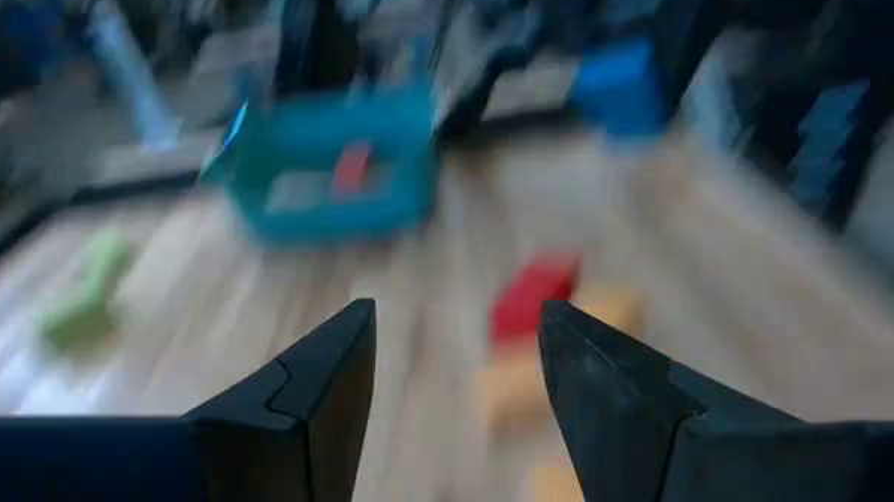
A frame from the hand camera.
Tell me how to nudge the arm so it's aiming right at the blue block seen at (616,93). A rough figure will do. Say it as you would aloud.
=> right: seventy-eight millimetres, then up: forty-three millimetres
how far do the fingers have to go forward to get to the teal bin seen at (287,138)
A rough figure will do. Say it as you would aloud.
=> four hundred ten millimetres
Would moving the gripper 200 millimetres in its pointing direction leave it still before the red block seen at (546,280)?
=> no
